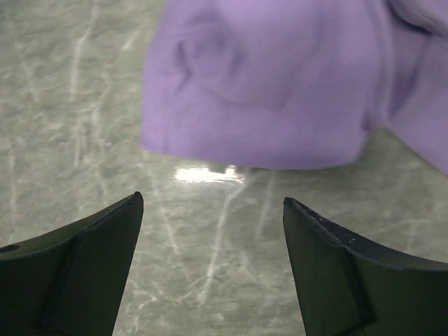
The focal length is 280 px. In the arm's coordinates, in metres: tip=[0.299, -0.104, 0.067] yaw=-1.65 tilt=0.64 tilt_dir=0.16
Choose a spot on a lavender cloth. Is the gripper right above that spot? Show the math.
Lavender cloth: at (212, 70)
Going straight down, the gripper lands at: (229, 174)
Error right in the image ≈ -0.012 m
Error up in the image ≈ 0.072 m
Image right, in the arm's axes = (cos(yaw), sin(yaw)) = (cos(-1.65), sin(-1.65)) = (-0.079, -0.997)
Image up, in the arm's axes = (-sin(yaw), cos(yaw)) = (0.997, -0.079)
Move = error right · image right + error up · image up = -0.012 · (-0.079, -0.997) + 0.072 · (0.997, -0.079) = (0.073, 0.006) m
Goal = tip + move = (0.299, -0.104) + (0.073, 0.006) = (0.372, -0.098) m
Length of the move = √(0.073² + 0.006²) = 0.073 m
Lined up (within 0.02 m)? 0.073 ≥ 0.02, so no
